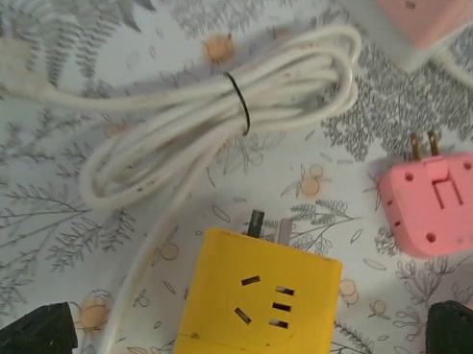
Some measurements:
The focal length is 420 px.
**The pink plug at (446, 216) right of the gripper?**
Yes.

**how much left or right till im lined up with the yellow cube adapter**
Right: 0.3 cm.

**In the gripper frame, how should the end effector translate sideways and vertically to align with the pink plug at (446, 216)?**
Right: 11.3 cm, down: 4.8 cm.

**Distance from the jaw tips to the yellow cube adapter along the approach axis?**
About 4.5 cm.

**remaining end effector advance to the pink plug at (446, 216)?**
About 13.2 cm.

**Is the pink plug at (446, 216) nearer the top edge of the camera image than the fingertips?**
Yes.

